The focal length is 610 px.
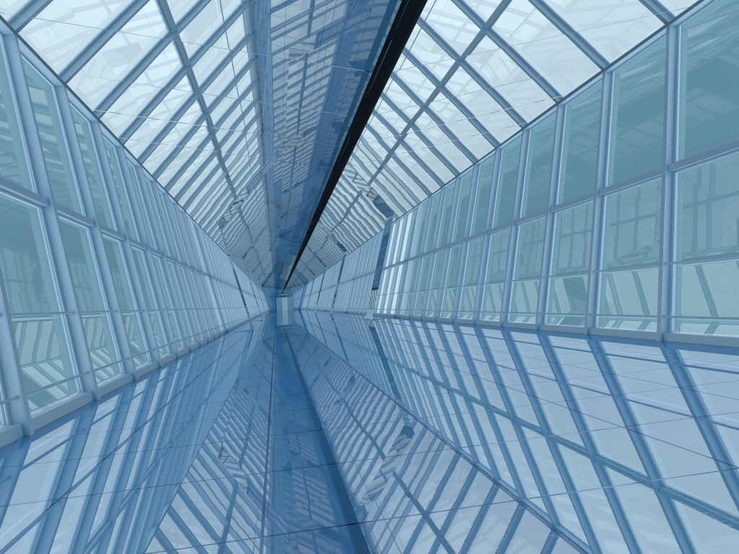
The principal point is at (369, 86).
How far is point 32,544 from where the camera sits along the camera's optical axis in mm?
2427

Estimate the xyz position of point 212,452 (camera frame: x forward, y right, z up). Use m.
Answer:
(3.74, -0.96, -2.24)

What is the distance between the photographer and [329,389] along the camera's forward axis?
6.00 metres

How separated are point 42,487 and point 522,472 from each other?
252 centimetres

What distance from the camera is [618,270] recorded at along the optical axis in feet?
113

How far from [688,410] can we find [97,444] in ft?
12.9

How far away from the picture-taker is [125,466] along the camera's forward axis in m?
3.58

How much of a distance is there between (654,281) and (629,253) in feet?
7.48

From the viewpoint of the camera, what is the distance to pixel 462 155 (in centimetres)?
1646

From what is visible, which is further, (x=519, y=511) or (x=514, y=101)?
(x=514, y=101)

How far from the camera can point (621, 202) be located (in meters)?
37.2

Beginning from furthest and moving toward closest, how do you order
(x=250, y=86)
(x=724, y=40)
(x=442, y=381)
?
(x=724, y=40), (x=250, y=86), (x=442, y=381)

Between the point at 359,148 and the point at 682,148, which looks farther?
the point at 682,148

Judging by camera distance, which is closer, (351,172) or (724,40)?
(351,172)

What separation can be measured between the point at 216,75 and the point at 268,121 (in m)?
2.08

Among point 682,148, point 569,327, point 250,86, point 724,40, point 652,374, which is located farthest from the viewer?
point 724,40

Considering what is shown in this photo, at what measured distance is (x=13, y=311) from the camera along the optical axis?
23.6 m

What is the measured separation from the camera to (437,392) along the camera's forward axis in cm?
531

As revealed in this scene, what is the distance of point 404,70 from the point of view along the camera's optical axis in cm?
798

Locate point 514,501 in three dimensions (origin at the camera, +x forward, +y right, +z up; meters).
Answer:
(2.44, 0.58, -1.66)

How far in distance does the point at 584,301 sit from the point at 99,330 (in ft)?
78.0

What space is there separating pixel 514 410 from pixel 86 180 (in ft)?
24.4

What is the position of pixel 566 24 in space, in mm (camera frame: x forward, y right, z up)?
(8031, 2585, 822)
